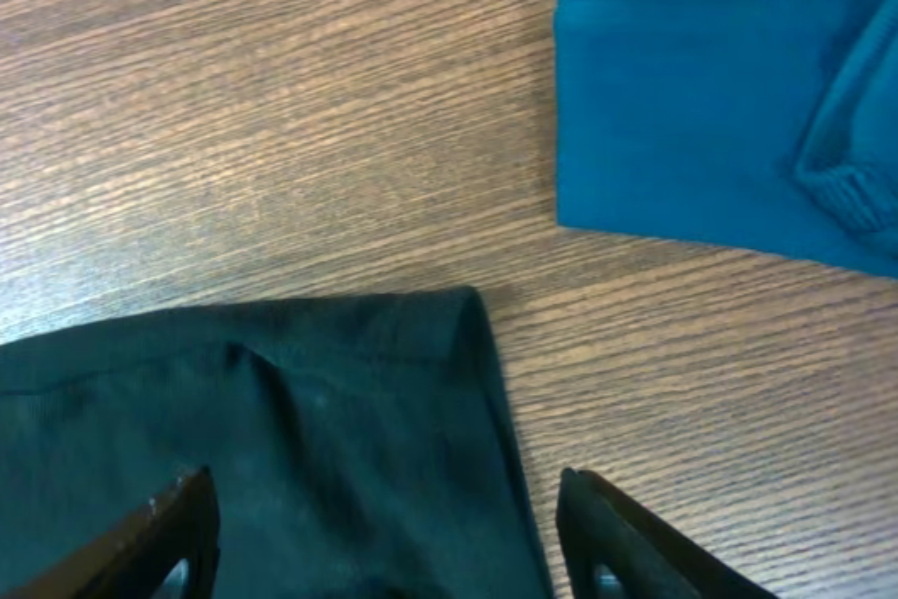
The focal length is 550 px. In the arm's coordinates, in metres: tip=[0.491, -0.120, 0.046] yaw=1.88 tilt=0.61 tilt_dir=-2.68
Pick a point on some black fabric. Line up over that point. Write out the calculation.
Black fabric: pixel (331, 401)
Spot straight below the gripper: (422, 456)
Offset right in the picture ≈ -0.026 m
Offset up in the picture ≈ 0.015 m
Picture right, in the arm's axes = (cos(yaw), sin(yaw)) = (cos(1.88), sin(1.88)) = (-0.304, 0.953)
Picture up, in the arm's axes = (-sin(yaw), cos(yaw)) = (-0.953, -0.304)
Move = offset right × picture right + offset up × picture up = -0.026 × (-0.304, 0.953) + 0.015 × (-0.953, -0.304) = (-0.006, -0.029) m
New position = tip + move = (0.491, -0.120) + (-0.006, -0.029) = (0.485, -0.149) m
Distance to move = √((-0.006)² + (-0.029)²) = 0.030 m
Lined up before the move (within 0.02 m)? 0.030 ≥ 0.02, so no
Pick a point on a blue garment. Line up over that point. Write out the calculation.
Blue garment: pixel (754, 97)
Spot straight below the gripper: (422, 456)
Offset right in the picture ≈ 0.086 m
Offset up in the picture ≈ 0.093 m
Picture right, in the arm's axes = (cos(yaw), sin(yaw)) = (cos(1.88), sin(1.88)) = (-0.304, 0.953)
Picture up, in the arm's axes = (-sin(yaw), cos(yaw)) = (-0.953, -0.304)
Move = offset right × picture right + offset up × picture up = 0.086 × (-0.304, 0.953) + 0.093 × (-0.953, -0.304) = (-0.115, 0.054) m
New position = tip + move = (0.491, -0.120) + (-0.115, 0.054) = (0.376, -0.066) m
Distance to move = √((-0.115)² + 0.054²) = 0.127 m
Lined up before the move (within 0.02 m)? 0.127 ≥ 0.02, so no
